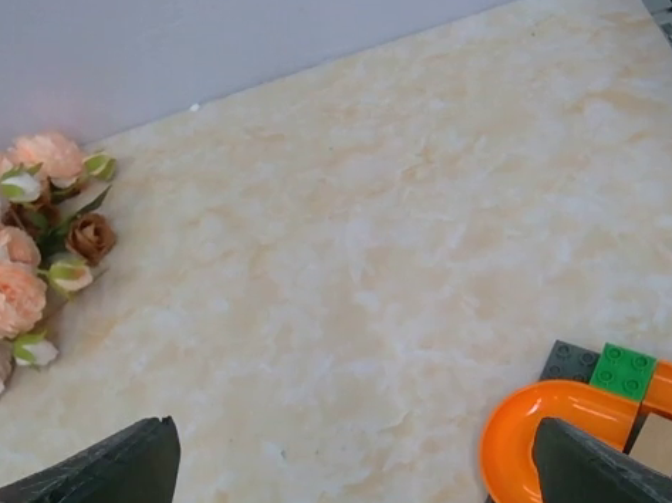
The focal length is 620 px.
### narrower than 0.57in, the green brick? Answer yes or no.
no

